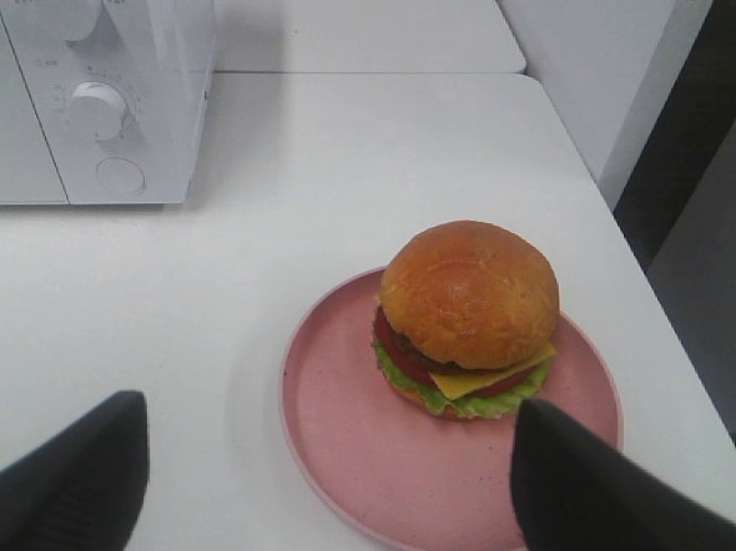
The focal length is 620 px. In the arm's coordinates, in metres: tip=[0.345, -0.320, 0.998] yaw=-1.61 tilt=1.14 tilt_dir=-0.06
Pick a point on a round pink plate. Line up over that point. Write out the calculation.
Round pink plate: at (362, 450)
Spot straight below the gripper: below the image
Gap right in the image: about 0.029 m
Gap up in the image: about 0.122 m
Image right, in the arm's axes = (cos(yaw), sin(yaw)) = (cos(-1.61), sin(-1.61)) = (-0.039, -0.999)
Image up, in the arm's axes = (-sin(yaw), cos(yaw)) = (0.999, -0.039)
Move = gap right * image right + gap up * image up = 0.029 * (-0.039, -0.999) + 0.122 * (0.999, -0.039) = (0.121, -0.034) m
Goal = tip + move = (0.345, -0.320) + (0.121, -0.034) = (0.466, -0.354) m
Distance to move = sqrt(0.121^2 + (-0.034)^2) = 0.126 m
Lined up before moving (within 0.02 m)? 0.126 >= 0.02, so no
